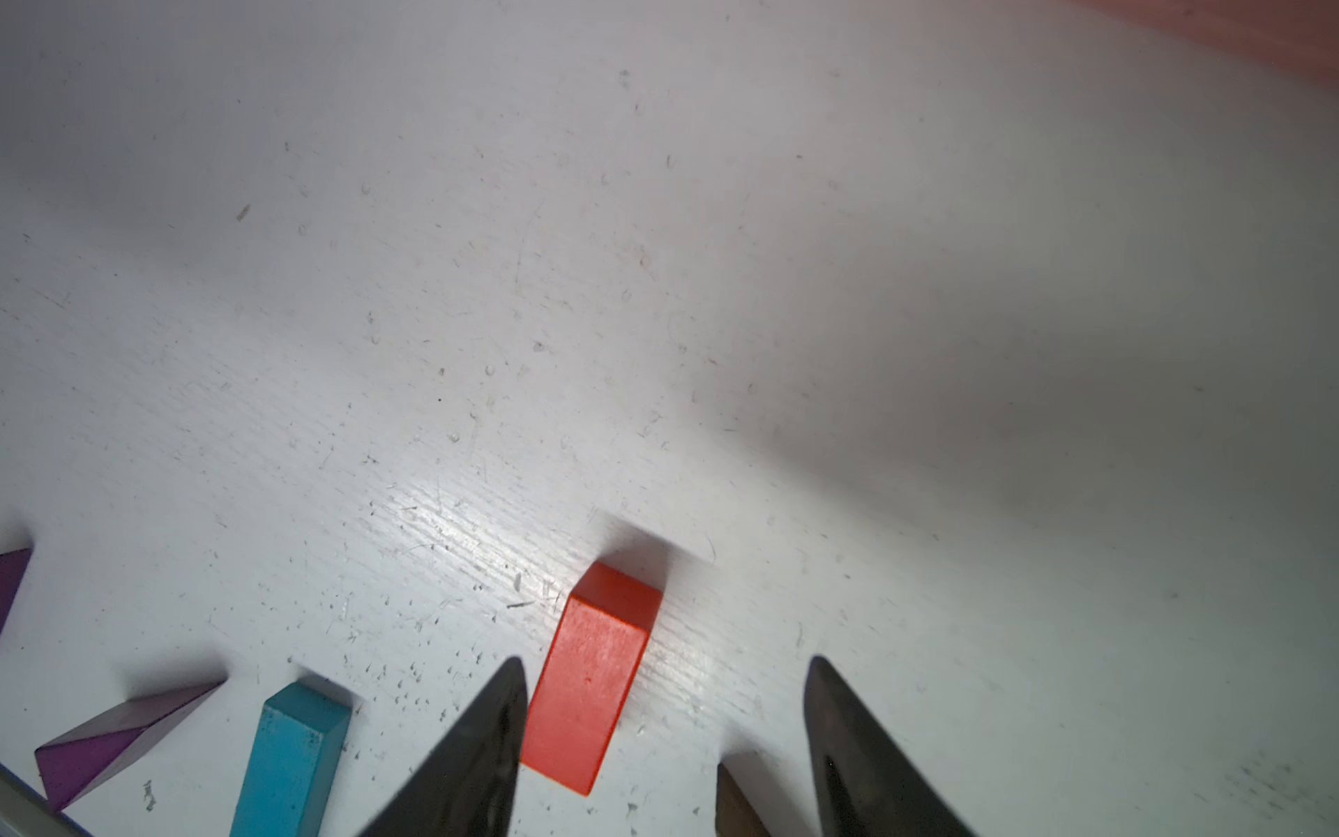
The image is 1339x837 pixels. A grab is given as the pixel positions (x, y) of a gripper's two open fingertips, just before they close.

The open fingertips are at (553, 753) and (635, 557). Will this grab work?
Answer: Yes

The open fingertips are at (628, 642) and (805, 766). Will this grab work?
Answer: No

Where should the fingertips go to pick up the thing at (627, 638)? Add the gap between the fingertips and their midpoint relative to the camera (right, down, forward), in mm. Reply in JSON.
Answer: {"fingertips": [[534, 628], [660, 691]], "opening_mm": 52, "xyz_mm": [-26, 86, 177]}

